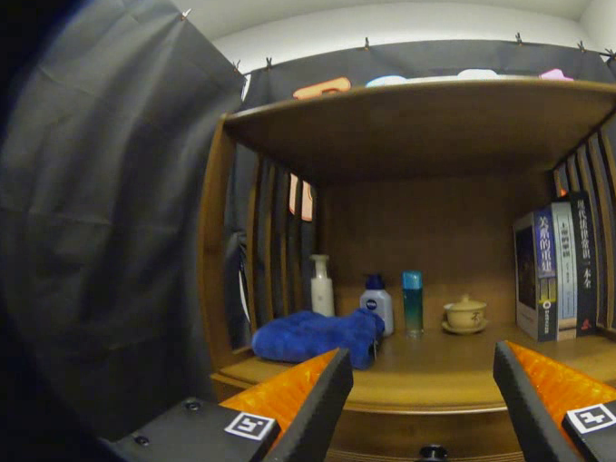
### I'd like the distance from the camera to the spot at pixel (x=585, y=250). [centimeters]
I'd estimate 30.6 centimeters.

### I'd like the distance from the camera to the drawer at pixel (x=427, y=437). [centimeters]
I'd estimate 22.2 centimeters.

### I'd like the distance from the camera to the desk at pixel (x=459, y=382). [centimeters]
I'd estimate 27.4 centimeters.

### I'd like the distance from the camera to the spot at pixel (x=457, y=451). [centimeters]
I'd estimate 20.4 centimeters.

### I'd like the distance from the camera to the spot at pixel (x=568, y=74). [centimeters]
I'd estimate 74.9 centimeters.

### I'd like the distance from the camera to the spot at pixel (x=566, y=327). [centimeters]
I'd estimate 30.5 centimeters.

